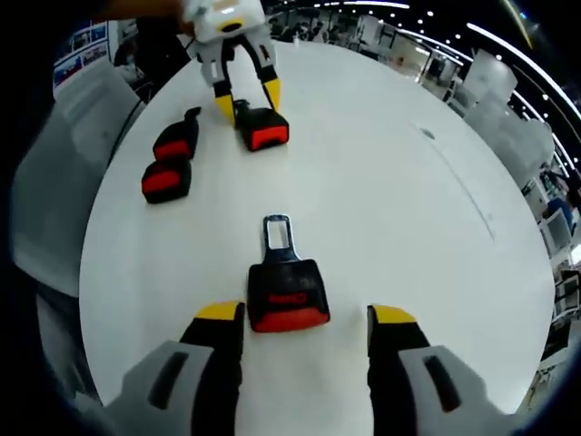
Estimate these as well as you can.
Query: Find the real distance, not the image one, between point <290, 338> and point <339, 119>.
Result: approximately 0.305 m
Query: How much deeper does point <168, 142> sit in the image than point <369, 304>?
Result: approximately 0.023 m
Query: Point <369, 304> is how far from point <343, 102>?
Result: approximately 0.357 m
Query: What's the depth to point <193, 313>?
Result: approximately 0.119 m
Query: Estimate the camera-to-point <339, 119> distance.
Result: approximately 0.275 m
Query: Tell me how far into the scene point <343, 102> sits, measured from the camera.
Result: approximately 0.319 m
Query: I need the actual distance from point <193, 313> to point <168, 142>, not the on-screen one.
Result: approximately 0.173 m
